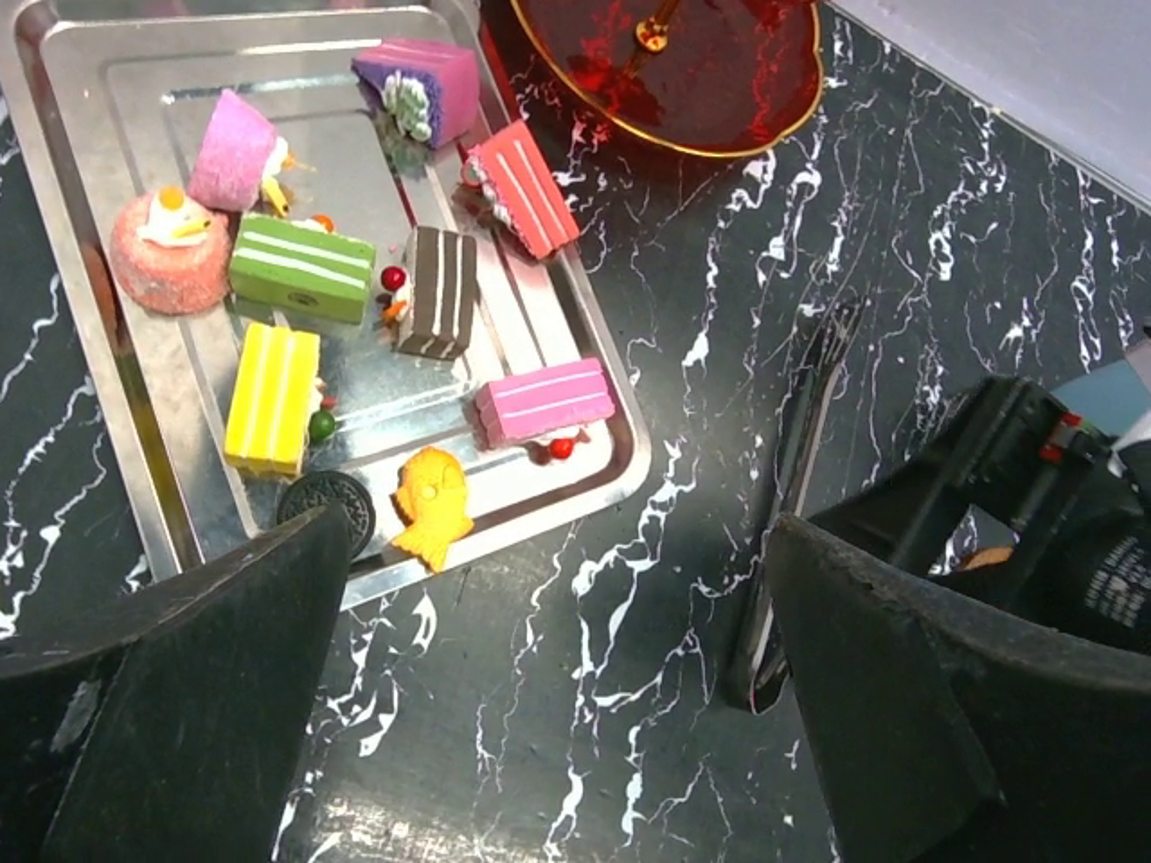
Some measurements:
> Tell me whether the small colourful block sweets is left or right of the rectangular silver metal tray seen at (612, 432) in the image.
left
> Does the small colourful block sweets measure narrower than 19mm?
no
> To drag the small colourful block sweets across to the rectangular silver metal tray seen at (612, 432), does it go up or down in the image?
down
